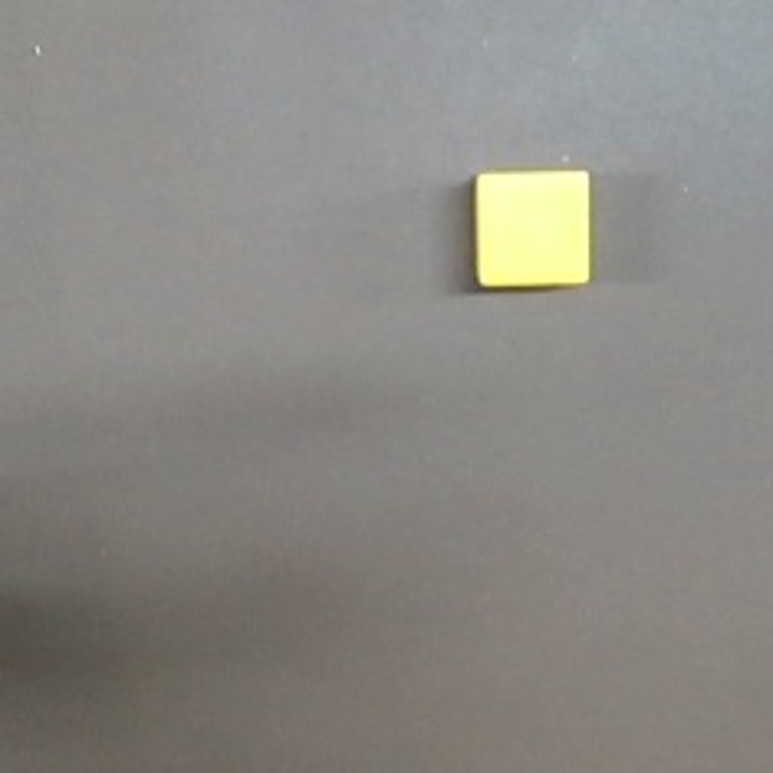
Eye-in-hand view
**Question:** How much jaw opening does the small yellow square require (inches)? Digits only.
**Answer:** 2.1

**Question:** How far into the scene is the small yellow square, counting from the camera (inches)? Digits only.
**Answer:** 23.3

